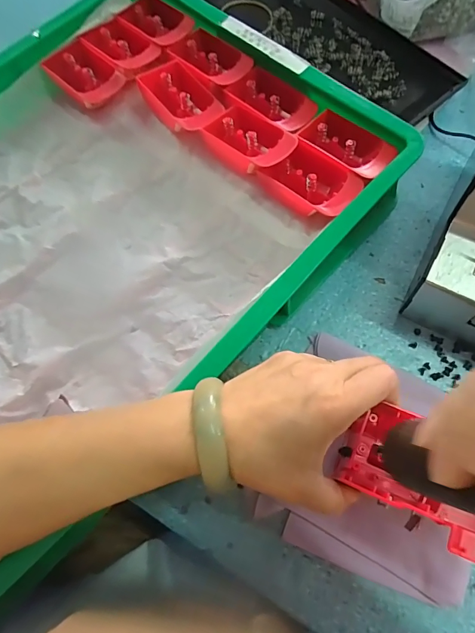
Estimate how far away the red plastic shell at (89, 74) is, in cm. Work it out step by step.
Endpoints: (58, 50), (111, 98)
Actual span ≈ 7.1 cm
Span in the image = √((111 - 58)² + (98 - 50)²) = 72 px
Focal length ≈ 390 px
Depth = focal length · actual span / span in the image = 390 · 7.1 / 72 = 38.5 cm
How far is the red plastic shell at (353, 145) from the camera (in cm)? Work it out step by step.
Endpoints: (313, 119), (385, 167)
Actual span ≈ 7.5 cm
Span in the image = √((385 - 313)² + (167 - 119)²) = 87 px
Depth = focal length · actual span / span in the image = 390 · 7.5 / 87 = 33.6 cm
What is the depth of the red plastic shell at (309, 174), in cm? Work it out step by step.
Endpoints: (261, 167), (335, 217)
Actual span ≈ 7.6 cm
Span in the image = √((335 - 261)² + (217 - 167)²) = 89 px
Depth = focal length · actual span / span in the image = 390 · 7.6 / 89 = 33.3 cm
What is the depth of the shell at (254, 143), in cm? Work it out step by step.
Endpoints: (212, 121), (280, 161)
Actual span ≈ 7.1 cm
Span in the image = √((280 - 212)² + (161 - 121)²) = 79 px
Depth = focal length · actual span / span in the image = 390 · 7.1 / 79 = 35.1 cm
